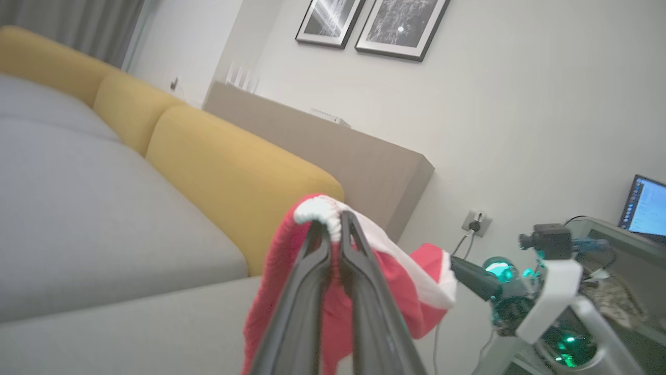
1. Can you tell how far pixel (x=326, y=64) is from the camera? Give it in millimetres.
I'd say 1546 millimetres.
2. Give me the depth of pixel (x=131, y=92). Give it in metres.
Depth: 1.642 metres.
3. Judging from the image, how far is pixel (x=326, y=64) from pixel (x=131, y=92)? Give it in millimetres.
1307 millimetres or so.
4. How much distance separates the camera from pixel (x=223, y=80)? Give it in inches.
Approximately 70.2 inches.
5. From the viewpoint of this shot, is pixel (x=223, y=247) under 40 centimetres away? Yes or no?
no
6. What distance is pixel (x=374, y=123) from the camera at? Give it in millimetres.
About 1323 millimetres.
